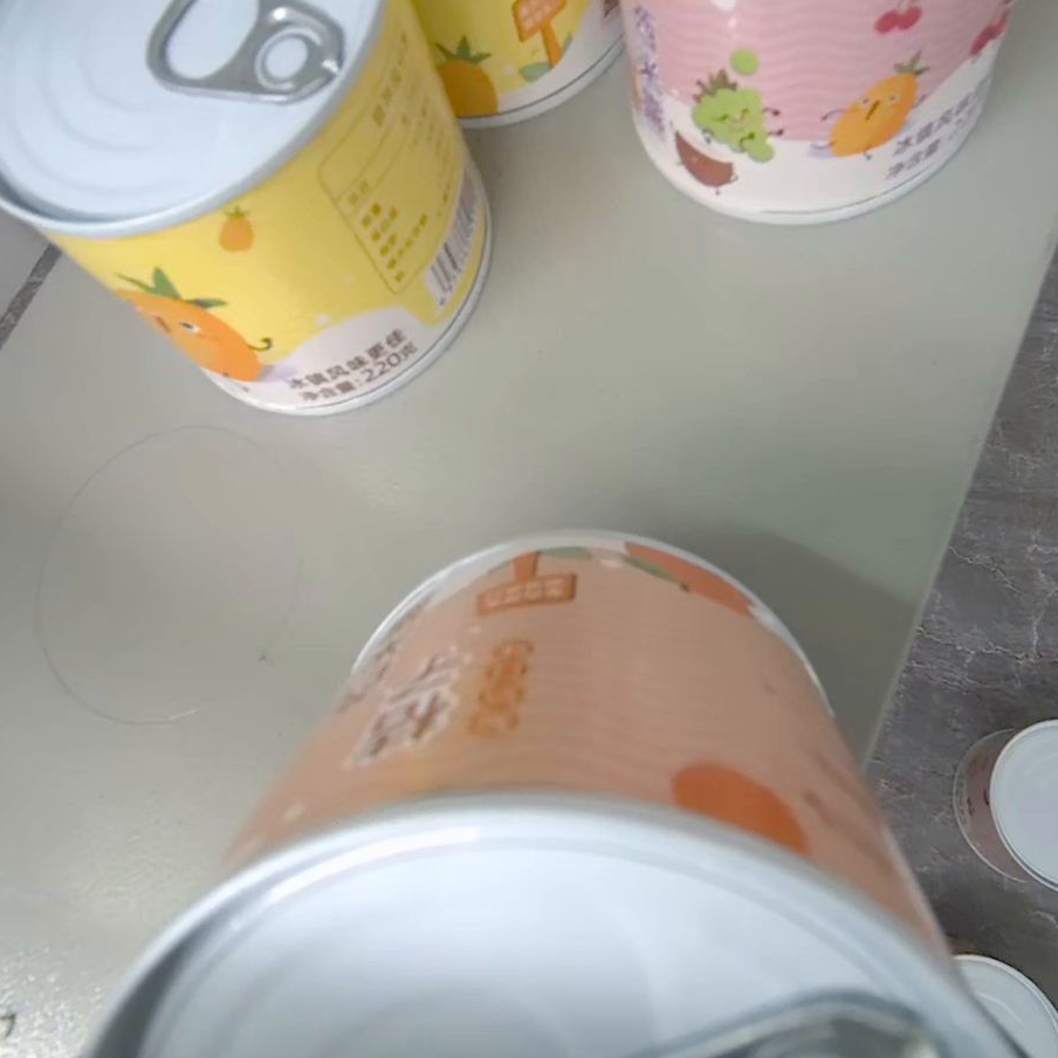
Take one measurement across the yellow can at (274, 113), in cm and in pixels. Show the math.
Real size ≈ 7.0 cm
Opposite edges: (9, 211), (428, 57)
Size in the image = √((428 − 9)² + (211 − 57)²) = 446 px
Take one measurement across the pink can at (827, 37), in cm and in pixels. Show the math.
Real size ≈ 6.4 cm
Opposite edges: (625, 37), (1001, 37)
Size in the image = 1001 − 625 = 376 px
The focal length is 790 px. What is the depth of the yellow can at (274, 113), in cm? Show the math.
Depth = focal length × real size ÷ size in the image = 790 × 7.0 ÷ 446 = 12.4 cm
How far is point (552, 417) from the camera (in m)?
0.161
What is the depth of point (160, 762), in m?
0.155
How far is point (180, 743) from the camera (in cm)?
15.6
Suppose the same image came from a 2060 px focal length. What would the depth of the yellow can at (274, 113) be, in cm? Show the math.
Depth = focal length × real size ÷ size in the image = 2060 × 7.0 ÷ 446 = 32.3 cm
